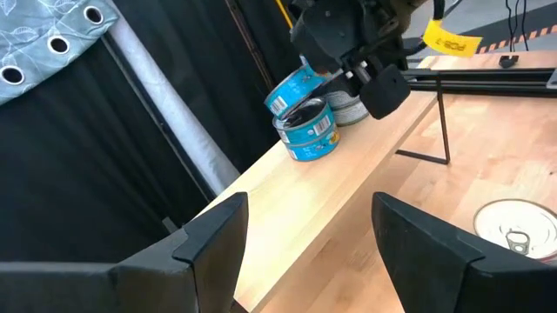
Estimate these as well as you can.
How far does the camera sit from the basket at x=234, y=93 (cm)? I can't tell, because I don't see any basket.
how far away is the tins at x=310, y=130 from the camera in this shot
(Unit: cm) 38.5 cm
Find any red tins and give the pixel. The camera can't see the red tins from here.
